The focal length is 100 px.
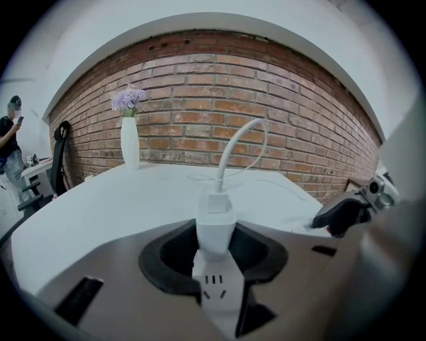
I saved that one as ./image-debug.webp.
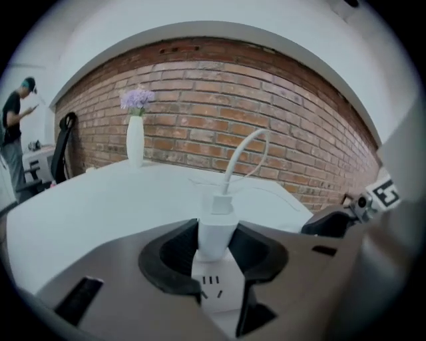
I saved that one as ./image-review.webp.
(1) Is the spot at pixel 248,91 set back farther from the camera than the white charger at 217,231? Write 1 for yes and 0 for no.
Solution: 1
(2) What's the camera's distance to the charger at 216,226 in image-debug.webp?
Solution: 77 millimeters
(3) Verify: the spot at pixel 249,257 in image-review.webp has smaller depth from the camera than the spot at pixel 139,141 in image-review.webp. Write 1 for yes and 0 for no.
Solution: 1
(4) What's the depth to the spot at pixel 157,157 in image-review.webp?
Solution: 486 millimeters
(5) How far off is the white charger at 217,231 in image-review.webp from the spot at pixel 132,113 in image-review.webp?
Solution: 477 millimeters
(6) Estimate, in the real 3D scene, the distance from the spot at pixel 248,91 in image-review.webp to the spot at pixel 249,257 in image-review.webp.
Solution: 553 millimeters
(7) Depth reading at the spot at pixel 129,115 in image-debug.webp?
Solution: 290 millimeters
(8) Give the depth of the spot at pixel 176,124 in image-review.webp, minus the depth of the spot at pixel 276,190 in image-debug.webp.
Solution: 140 millimeters
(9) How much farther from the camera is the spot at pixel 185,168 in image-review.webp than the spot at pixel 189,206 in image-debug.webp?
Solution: 263 millimeters
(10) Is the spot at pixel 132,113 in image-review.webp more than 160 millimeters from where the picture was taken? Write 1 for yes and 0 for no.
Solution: 1
